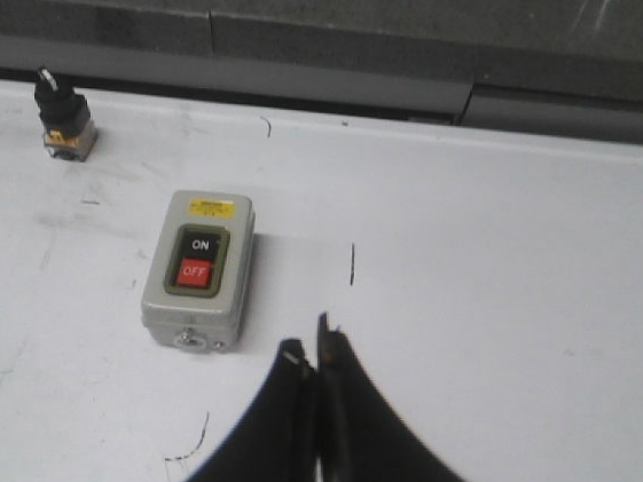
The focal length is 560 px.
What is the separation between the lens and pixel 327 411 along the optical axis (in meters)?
0.088

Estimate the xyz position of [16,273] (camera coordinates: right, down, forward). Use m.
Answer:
(-0.210, 0.022, 0.387)

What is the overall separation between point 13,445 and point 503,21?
45.6 cm

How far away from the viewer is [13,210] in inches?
16.48

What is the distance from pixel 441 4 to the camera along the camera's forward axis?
466 mm

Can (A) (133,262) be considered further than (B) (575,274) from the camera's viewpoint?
No

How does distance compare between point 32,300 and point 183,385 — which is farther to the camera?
point 32,300

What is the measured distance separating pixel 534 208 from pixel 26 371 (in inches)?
15.27

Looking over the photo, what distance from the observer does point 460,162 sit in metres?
0.489

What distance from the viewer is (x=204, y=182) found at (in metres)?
0.451

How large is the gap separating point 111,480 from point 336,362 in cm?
27.2

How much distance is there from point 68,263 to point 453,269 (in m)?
0.277

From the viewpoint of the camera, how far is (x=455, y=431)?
13.80 inches

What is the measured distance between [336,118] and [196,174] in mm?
139

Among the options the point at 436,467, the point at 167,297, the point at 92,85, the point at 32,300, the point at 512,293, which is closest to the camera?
the point at 436,467

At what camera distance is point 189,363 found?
0.359 metres

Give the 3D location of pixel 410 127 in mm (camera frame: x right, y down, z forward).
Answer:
(81, -102, 510)

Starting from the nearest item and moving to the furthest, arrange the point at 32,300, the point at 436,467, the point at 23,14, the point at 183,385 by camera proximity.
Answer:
the point at 436,467
the point at 183,385
the point at 32,300
the point at 23,14

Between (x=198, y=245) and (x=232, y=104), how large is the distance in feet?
0.667

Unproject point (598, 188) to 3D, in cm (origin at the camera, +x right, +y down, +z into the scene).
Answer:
(23.3, -4.5, 48.4)

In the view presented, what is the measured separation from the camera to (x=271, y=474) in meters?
0.069

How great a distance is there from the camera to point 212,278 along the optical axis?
0.336 m

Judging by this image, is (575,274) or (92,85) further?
(92,85)
